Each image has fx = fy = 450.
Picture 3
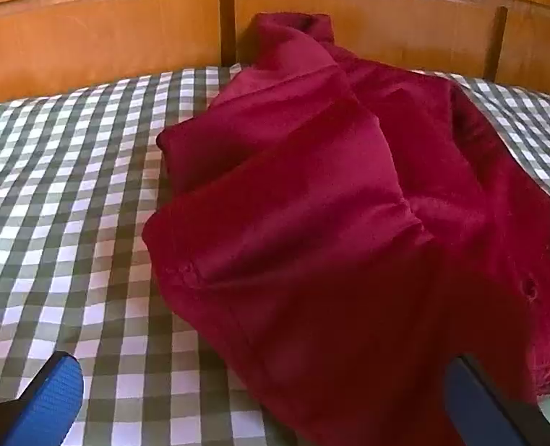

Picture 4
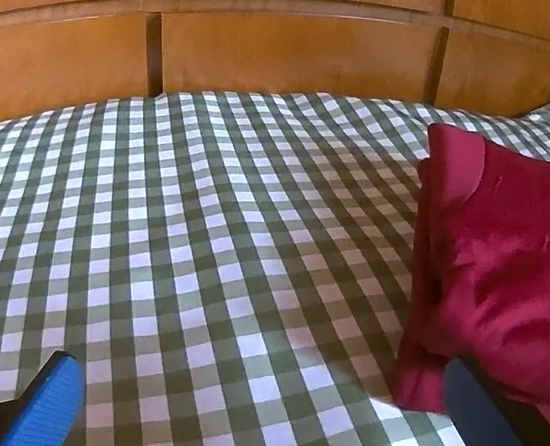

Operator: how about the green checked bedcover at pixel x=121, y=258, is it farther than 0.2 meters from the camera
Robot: yes
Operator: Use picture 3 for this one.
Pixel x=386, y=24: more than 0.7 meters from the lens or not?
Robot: no
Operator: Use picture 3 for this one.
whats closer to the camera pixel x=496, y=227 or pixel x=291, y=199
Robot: pixel x=291, y=199
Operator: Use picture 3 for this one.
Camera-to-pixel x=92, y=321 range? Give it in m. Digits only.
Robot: 0.239
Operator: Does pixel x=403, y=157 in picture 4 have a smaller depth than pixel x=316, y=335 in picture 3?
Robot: no
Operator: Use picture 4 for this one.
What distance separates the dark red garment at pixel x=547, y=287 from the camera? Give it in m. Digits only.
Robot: 0.203
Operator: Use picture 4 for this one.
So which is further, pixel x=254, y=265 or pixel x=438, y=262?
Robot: pixel x=254, y=265
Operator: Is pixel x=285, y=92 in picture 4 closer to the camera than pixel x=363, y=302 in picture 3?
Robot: no
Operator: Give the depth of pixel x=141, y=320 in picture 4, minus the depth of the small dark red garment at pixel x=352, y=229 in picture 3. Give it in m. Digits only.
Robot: 0.035
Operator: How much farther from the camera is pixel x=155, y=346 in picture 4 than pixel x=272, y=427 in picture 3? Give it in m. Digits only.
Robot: 0.042
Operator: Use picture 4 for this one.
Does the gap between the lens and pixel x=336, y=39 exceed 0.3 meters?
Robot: yes
